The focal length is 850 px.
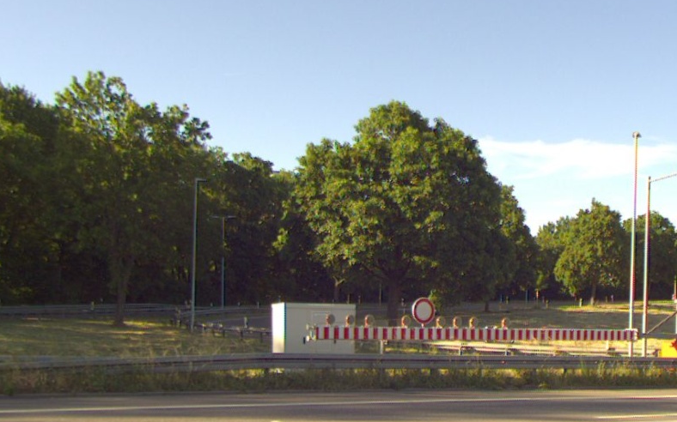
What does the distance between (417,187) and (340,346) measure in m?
26.2

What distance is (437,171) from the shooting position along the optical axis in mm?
48209

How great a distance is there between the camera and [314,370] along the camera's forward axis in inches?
687

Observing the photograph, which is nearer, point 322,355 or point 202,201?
point 322,355

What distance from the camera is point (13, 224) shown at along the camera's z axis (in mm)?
71074

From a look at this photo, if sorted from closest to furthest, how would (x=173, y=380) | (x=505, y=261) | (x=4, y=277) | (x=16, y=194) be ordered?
(x=173, y=380)
(x=505, y=261)
(x=16, y=194)
(x=4, y=277)

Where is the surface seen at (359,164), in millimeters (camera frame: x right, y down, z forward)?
(1286, -2508, 49476)

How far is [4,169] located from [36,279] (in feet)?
48.1

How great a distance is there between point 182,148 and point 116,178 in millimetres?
8643

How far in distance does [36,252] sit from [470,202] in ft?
130

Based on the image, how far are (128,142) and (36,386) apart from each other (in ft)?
119

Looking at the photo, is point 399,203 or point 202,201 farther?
point 202,201

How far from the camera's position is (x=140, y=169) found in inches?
2021

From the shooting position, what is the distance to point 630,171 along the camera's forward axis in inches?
1270

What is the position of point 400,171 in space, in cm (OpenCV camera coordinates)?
(357, -211, 4813)

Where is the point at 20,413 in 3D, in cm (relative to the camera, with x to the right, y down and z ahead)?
(-394, 243, 1058)

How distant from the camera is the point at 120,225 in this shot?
4967 centimetres

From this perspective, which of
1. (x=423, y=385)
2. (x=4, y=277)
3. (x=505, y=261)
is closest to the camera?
(x=423, y=385)

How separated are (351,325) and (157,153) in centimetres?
3342

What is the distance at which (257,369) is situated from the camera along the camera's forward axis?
1705 cm

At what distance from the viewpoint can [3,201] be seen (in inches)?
2363

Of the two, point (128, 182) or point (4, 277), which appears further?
point (4, 277)

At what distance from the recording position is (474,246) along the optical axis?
1946 inches
